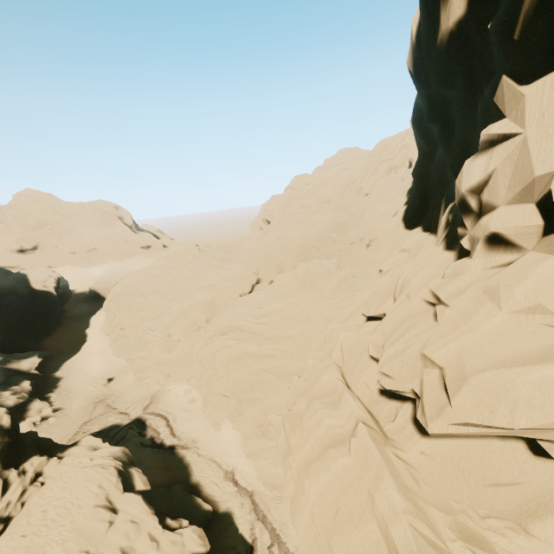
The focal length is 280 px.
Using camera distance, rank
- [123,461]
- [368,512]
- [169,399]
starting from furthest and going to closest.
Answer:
[169,399], [123,461], [368,512]

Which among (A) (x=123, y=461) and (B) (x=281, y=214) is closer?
(A) (x=123, y=461)

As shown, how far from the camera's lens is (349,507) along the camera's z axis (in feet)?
21.7

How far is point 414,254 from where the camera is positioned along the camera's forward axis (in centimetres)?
1160

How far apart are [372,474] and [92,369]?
49911mm

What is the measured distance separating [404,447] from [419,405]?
199 centimetres

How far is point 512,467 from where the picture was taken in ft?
17.9

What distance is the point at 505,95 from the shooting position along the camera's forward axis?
4934 mm

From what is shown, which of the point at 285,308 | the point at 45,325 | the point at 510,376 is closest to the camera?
the point at 510,376

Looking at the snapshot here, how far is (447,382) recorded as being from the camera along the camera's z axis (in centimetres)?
507

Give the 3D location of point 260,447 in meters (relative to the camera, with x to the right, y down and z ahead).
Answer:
(-1.42, 15.12, 24.62)

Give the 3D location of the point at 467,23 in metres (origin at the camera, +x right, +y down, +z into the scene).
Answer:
(3.97, -5.29, 5.79)

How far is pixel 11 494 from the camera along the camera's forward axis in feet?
55.7

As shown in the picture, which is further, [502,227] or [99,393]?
[99,393]

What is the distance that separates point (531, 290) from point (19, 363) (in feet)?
183

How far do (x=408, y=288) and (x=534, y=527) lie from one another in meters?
5.53

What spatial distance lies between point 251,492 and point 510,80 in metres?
27.9

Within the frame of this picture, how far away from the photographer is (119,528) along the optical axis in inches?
632

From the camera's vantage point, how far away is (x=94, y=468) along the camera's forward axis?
1909 centimetres

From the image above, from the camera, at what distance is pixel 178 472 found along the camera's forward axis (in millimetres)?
24781

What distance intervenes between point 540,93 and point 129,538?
2458cm

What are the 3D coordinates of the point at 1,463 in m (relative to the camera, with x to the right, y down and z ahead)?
(-17.65, 11.94, 17.73)

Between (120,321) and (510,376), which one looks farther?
(120,321)
